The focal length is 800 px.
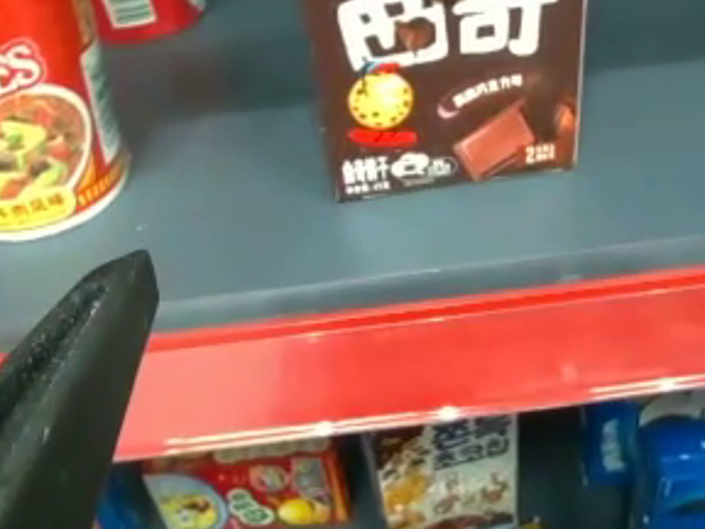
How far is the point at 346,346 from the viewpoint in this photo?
0.853 ft

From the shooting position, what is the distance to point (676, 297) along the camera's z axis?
0.255 metres

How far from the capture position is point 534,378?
0.263 meters

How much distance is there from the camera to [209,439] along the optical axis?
0.882 feet

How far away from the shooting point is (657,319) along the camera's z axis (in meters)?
0.257

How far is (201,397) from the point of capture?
0.265 m

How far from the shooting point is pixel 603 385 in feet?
0.865

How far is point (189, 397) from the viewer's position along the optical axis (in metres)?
0.265

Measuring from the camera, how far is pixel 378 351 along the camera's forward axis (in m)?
0.260
